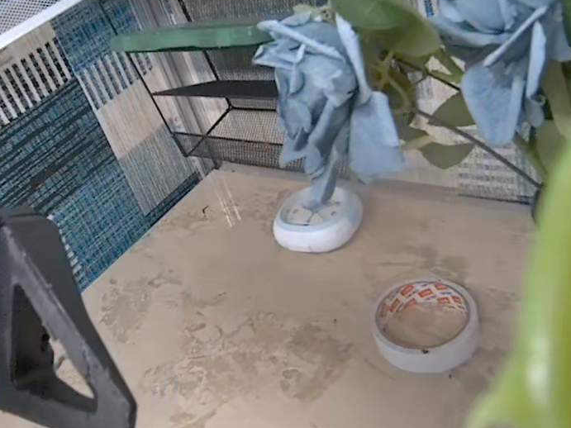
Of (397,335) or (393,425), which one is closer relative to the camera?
(393,425)

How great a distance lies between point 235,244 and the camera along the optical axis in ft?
2.561

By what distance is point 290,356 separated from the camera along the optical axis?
594mm

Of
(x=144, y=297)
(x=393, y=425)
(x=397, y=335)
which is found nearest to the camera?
(x=393, y=425)

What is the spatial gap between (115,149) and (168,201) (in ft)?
0.464

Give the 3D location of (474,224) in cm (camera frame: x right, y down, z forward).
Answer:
(19.9, 1.1, 67.6)

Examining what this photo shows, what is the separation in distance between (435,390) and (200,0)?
21.26 inches

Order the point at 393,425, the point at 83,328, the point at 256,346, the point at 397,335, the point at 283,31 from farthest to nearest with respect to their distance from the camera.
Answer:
the point at 256,346 > the point at 397,335 > the point at 393,425 > the point at 283,31 > the point at 83,328

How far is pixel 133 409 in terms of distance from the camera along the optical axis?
156 mm

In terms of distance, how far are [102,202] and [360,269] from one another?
440mm

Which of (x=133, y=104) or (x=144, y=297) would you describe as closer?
(x=144, y=297)

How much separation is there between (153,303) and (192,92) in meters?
0.321

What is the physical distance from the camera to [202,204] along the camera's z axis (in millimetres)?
892

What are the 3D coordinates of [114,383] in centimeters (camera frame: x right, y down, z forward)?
(-5.1, 4.7, 15.8)

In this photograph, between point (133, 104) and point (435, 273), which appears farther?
point (133, 104)

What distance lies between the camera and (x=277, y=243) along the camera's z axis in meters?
0.756

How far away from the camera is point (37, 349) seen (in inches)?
7.02

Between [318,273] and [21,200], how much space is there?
443mm

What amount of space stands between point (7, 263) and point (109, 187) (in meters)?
0.743

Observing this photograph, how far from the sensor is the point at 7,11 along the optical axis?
665 millimetres

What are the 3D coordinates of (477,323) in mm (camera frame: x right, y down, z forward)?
(165, 93, 552)

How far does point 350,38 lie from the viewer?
246 millimetres

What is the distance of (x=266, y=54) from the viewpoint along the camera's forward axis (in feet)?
0.904
